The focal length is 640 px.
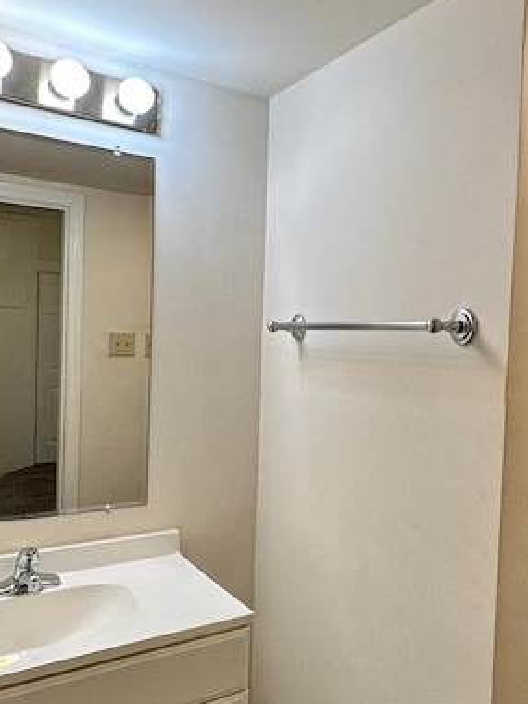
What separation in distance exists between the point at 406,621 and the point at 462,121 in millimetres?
1057

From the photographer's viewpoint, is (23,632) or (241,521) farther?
(241,521)

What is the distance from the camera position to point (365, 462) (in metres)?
1.51

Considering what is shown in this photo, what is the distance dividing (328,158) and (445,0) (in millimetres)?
486

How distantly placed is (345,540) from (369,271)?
0.66 metres

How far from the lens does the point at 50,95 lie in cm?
174

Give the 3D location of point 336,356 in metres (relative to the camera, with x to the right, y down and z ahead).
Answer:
(0.20, 0.01, 1.64)

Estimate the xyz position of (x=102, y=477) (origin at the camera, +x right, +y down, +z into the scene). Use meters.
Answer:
(-0.41, 0.34, 1.81)

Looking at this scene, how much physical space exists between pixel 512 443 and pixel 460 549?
0.25 metres

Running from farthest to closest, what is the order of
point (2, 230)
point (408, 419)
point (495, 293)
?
point (2, 230)
point (408, 419)
point (495, 293)

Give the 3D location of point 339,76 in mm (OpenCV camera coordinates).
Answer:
(209, -695, 1635)

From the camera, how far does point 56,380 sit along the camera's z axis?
177cm

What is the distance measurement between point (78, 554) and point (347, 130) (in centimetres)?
128

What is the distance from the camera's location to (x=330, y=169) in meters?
1.67

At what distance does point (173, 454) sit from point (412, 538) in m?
0.79

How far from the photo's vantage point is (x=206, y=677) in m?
1.42

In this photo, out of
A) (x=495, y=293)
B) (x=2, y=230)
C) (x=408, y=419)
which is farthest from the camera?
(x=2, y=230)

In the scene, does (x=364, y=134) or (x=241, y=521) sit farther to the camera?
(x=241, y=521)

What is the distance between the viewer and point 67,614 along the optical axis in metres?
1.62

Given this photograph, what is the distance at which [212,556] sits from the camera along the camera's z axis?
1.95 meters

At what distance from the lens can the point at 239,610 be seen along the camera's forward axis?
4.80ft

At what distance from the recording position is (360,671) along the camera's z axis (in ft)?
4.94
